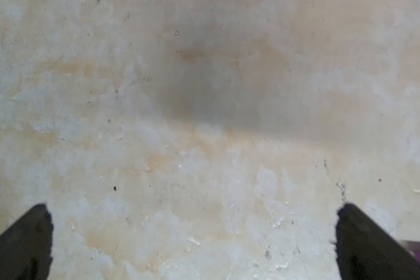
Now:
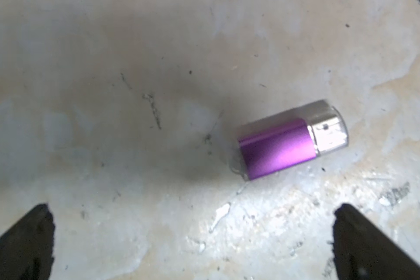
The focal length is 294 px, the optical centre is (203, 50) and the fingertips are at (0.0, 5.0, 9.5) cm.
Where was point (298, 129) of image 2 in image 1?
out of view
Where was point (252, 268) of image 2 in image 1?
out of view
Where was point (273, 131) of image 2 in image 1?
out of view
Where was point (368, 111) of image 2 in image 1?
out of view
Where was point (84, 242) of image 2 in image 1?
[261, 276]
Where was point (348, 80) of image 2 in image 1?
out of view
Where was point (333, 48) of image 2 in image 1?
out of view
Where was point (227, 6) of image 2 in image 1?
out of view
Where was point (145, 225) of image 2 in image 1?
out of view
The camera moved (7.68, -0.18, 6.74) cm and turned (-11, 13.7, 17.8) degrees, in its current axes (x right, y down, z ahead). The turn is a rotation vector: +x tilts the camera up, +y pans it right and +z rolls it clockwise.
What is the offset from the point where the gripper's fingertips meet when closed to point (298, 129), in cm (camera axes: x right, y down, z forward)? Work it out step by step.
In image 1: out of view, so can't triangulate
Estimated depth ~ 12.8 cm
Right of the camera ~ 4.1 cm
Down from the camera ~ 3.2 cm
Offset = (right, down, depth) - fingertips = (4.1, 3.2, 12.8) - (0.0, 5.0, 9.5) = (4.1, -1.8, 3.3) cm
If I closed now, would that point be between the fingertips? no
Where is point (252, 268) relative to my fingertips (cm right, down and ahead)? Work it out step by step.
In image 1: out of view, so can't triangulate
Estimated depth ~ 13.5 cm
Right of the camera ~ 2.3 cm
Down from the camera ~ 9.4 cm
Offset = (right, down, depth) - fingertips = (2.3, 9.4, 13.5) - (0.0, 5.0, 9.5) = (2.3, 4.4, 4.0) cm
If I closed now, would that point be between the fingertips? no
